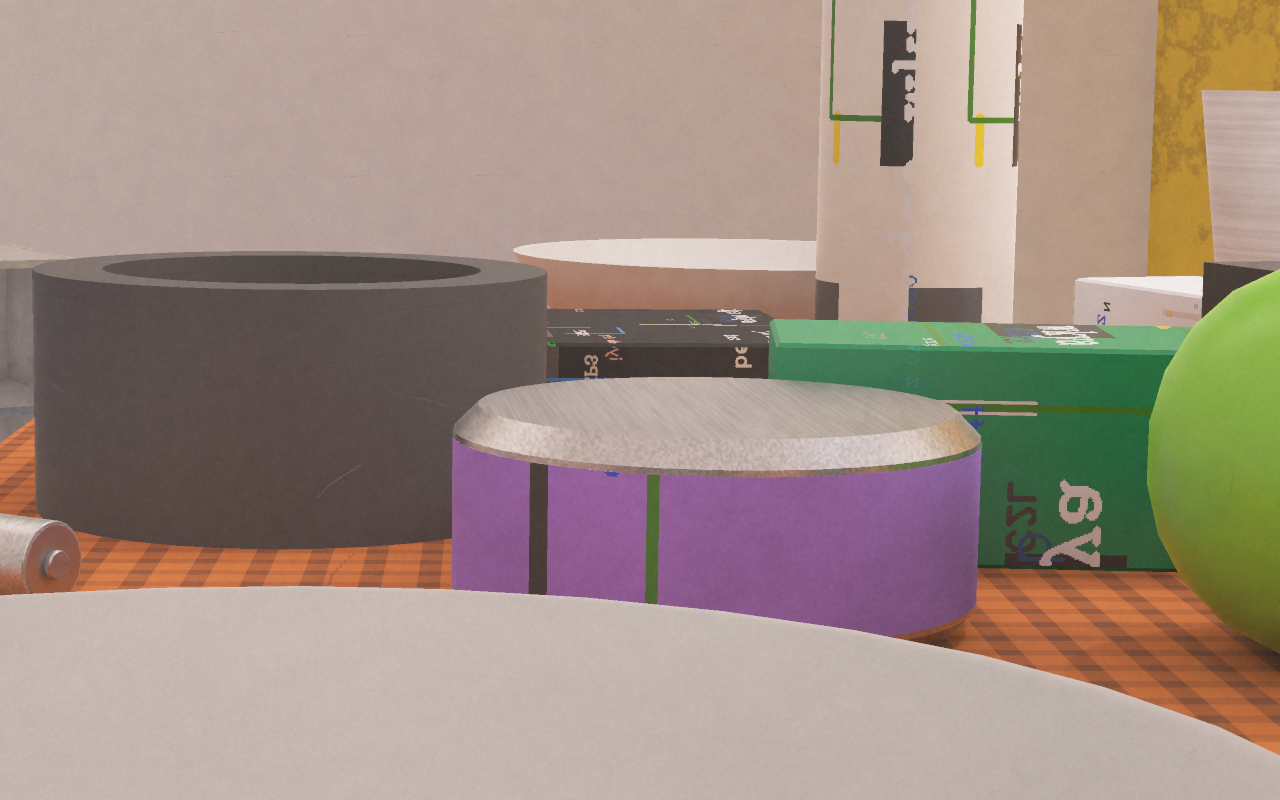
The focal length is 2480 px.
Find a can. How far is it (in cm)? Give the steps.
Pixel: (724, 500)
Opposite edges: (452, 464), (978, 525)
Span in pixels = sqrt((978 - 452)^2 + (525 - 464)^2) = 530 px
Actual span: about 8.3 cm
Distance = focal length * actual span / span in pixels = 2480 * 8.3 / 530 = 38.8 cm
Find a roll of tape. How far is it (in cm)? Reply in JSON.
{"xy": [269, 391], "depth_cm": 45.3}
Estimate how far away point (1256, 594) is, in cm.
36.0
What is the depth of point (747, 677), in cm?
27.8
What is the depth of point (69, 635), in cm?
28.8
